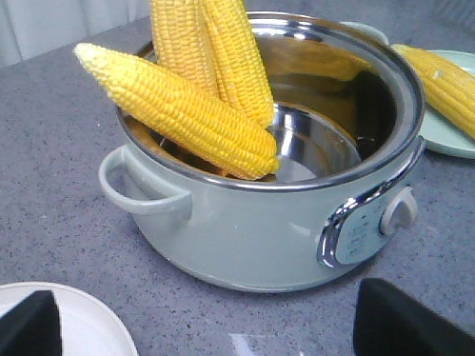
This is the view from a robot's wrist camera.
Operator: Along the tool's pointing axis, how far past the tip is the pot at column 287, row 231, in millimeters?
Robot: 185 millimeters along the approach axis.
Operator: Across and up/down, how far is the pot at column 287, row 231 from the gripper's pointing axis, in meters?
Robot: Move 0.058 meters to the right and 0.068 meters down.
